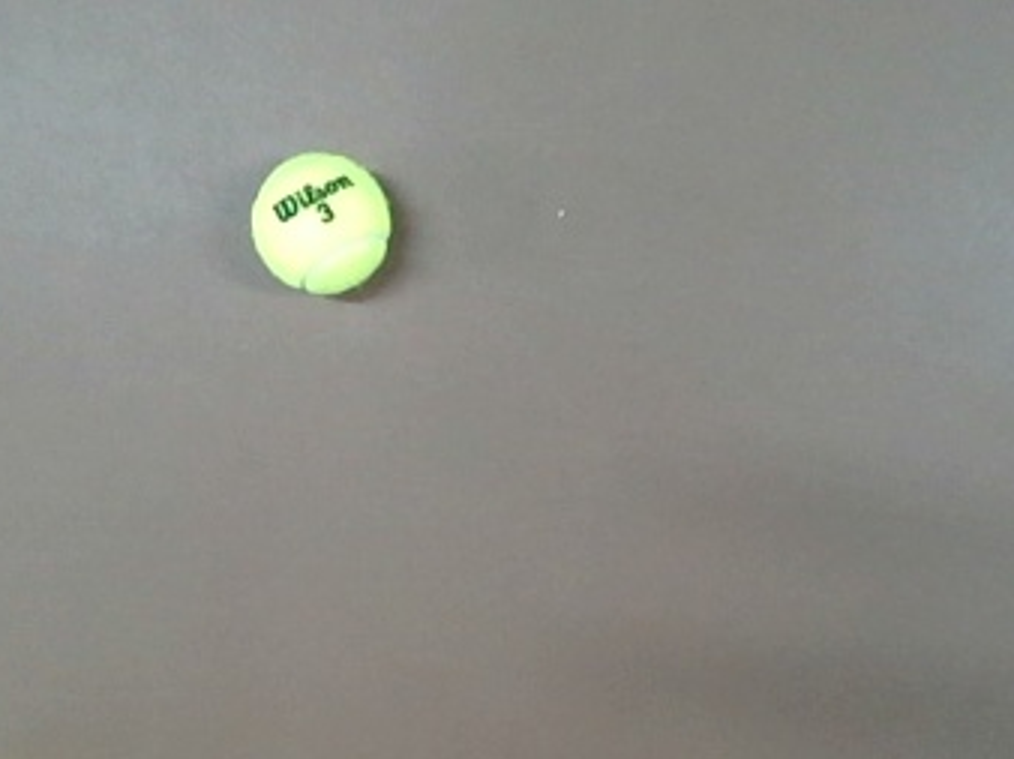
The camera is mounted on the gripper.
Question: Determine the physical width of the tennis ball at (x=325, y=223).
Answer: 66 millimeters

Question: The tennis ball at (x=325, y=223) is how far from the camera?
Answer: 556 millimeters

